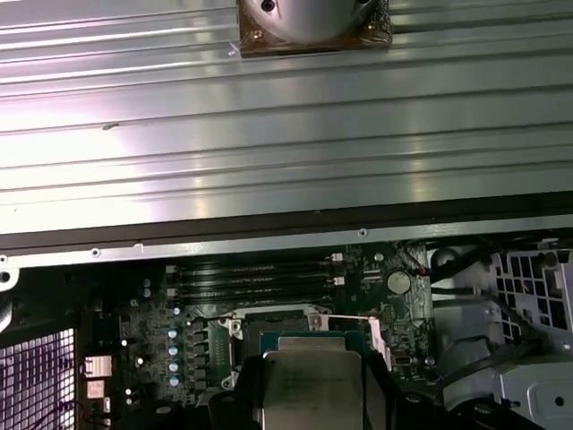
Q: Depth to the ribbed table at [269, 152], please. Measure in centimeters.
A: 37.0 centimeters
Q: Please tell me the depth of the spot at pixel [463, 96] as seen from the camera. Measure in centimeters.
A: 36.6 centimeters
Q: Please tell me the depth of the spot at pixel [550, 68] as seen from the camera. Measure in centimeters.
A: 36.3 centimeters
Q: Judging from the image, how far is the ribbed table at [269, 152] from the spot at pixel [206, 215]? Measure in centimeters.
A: 9.2 centimeters
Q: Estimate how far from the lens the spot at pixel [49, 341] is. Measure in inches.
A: 10.5 inches
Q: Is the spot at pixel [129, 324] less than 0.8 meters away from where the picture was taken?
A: yes
